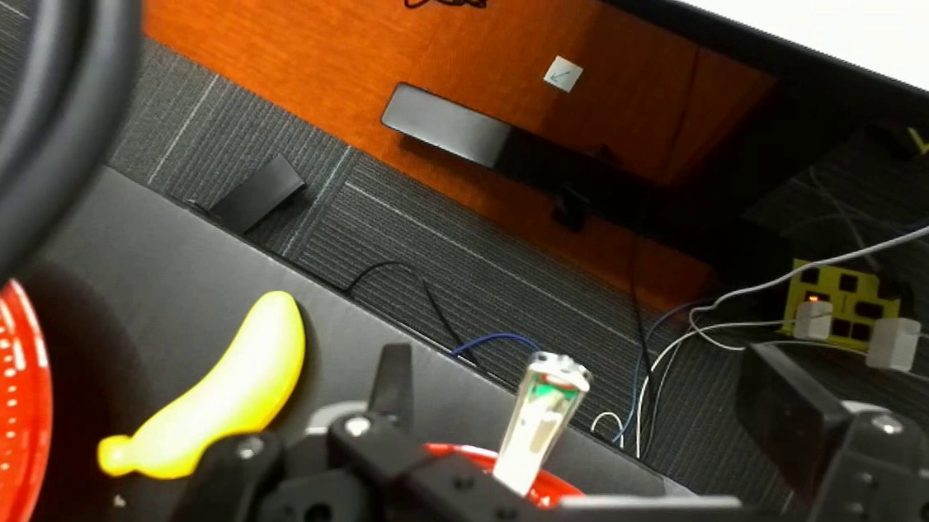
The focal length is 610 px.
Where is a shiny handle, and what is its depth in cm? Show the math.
Pixel: (539, 424)
Edge pixels: (514, 408), (560, 435)
Size in pixels = sqrt((560 - 514)**2 + (435 - 408)**2) = 53 px
Physical size ~ 1.4 cm
Depth = focal length * physical size / size in pixels = 610 * 1.4 / 53 = 16.1 cm
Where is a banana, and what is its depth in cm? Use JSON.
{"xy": [233, 396], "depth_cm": 23.2}
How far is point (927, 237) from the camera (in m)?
1.036
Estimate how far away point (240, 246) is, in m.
0.265
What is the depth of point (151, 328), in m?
0.262
